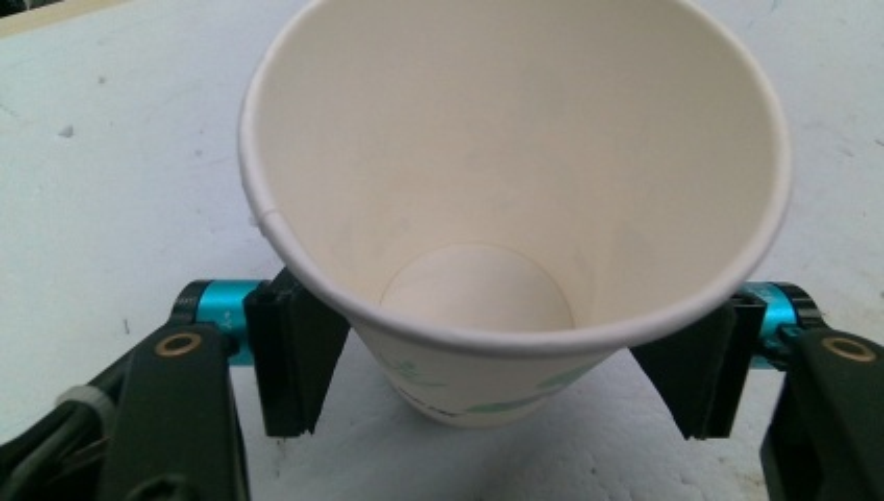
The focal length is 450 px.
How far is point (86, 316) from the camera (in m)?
0.13
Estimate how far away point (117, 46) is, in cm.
21.4
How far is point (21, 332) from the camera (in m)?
0.13
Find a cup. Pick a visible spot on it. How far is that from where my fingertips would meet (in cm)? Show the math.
Where the fingertips would meet: at (480, 280), depth ~ 11.4 cm
Cup: at (501, 157), depth ~ 9.6 cm
Forward = object depth - fingertip depth = 9.6 - 11.4 = -1.8 cm
Right of the fingertips ~ 0.3 cm
Down from the fingertips ~ -2.7 cm
Straight-line distance = sqrt(forward**2 + right**2 + down**2) = sqrt((-1.8)**2 + 0.3**2 + (-2.7)**2) = 3.3 cm
